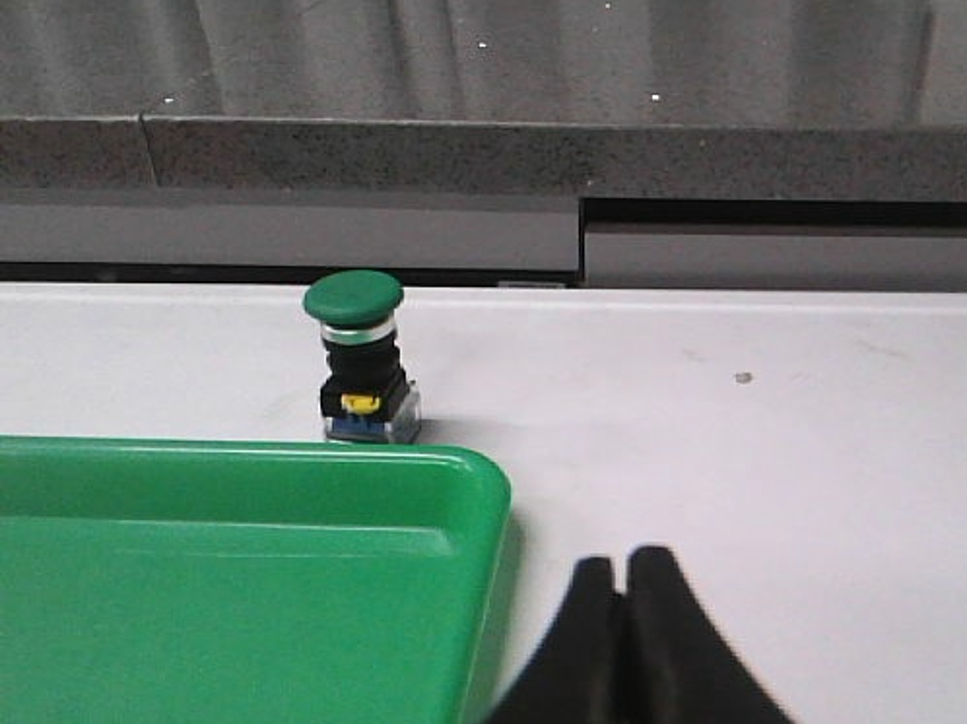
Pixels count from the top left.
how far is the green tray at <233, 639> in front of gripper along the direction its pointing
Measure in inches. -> 6.8 in
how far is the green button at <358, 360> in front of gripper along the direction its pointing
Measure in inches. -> 10.1 in
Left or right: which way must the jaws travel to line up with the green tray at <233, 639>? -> left
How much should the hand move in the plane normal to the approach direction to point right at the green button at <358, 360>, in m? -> 0.107 m to the left, then 0.060 m down
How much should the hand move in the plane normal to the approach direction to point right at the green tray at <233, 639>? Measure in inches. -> 5.2 in to the left, then 5.1 in down
